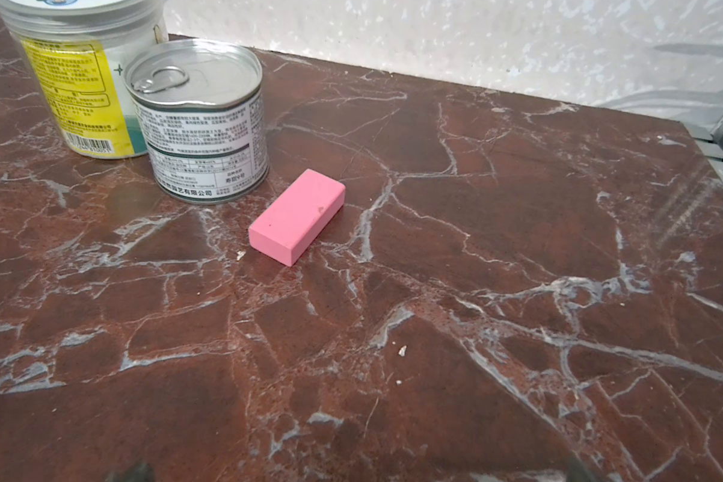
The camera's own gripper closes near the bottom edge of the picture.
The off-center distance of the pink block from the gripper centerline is 0.031 meters to the left.
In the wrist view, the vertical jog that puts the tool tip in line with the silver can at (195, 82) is 0.064 meters up.
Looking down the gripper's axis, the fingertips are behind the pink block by 0.163 meters.
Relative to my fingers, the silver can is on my left.
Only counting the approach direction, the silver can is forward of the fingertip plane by 0.175 meters.
